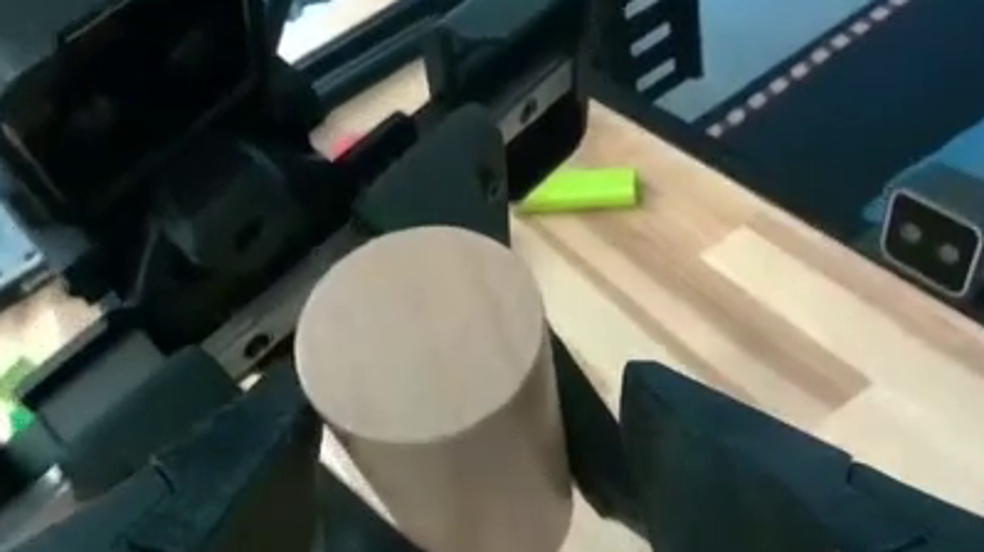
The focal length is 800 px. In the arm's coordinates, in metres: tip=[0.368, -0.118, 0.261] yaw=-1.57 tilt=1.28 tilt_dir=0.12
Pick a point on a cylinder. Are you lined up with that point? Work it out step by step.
Cylinder: at (437, 405)
Spot straight below the gripper: (471, 402)
Error right in the picture ≈ 0.000 m
Error up in the picture ≈ -0.015 m
Picture right, in the arm's axes = (cos(yaw), sin(yaw)) = (cos(-1.57), sin(-1.57)) = (0.001, -1.000)
Picture up, in the arm's axes = (-sin(yaw), cos(yaw)) = (1.000, 0.001)
Move = error right × picture right + error up × picture up = 0.000 × (0.001, -1.000) + (-0.015) × (1.000, 0.001) = (-0.015, 0.000) m
Goal = tip + move = (0.368, -0.118) + (-0.015, 0.000) = (0.353, -0.118) m
Distance to move = √((-0.015)² + 0.000²) = 0.015 m
Lined up (within 0.02 m)? 0.015 < 0.02, so yes
